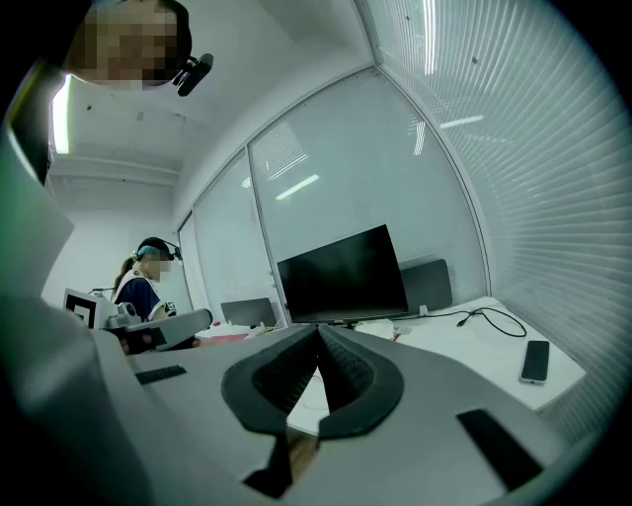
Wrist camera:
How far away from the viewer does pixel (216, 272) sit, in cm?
It's 145.8 cm away.

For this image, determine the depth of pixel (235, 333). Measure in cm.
Pixel (235, 333) sits about 107.4 cm away.

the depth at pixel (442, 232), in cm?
Depth: 60.1 cm.

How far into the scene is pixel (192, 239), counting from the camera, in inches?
That's 72.5 in.

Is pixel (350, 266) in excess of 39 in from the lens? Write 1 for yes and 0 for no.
0

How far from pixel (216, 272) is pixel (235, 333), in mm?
Just about 740 mm.

